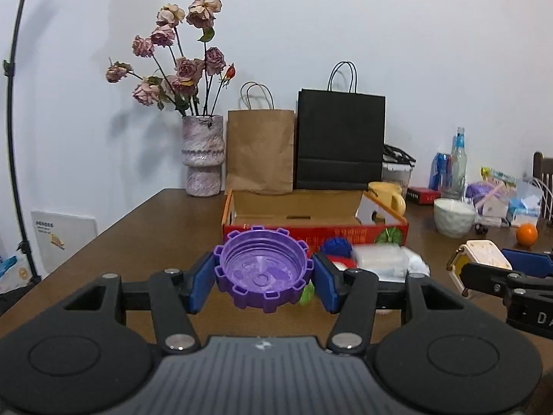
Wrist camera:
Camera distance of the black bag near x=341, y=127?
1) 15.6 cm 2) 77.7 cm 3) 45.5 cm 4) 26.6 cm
2) 77.7 cm
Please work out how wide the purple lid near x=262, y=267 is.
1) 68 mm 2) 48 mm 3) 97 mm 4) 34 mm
2) 48 mm
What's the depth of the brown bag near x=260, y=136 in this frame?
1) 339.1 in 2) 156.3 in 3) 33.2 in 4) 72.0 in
3) 33.2 in
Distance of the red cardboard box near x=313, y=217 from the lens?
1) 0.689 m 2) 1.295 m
1) 0.689 m
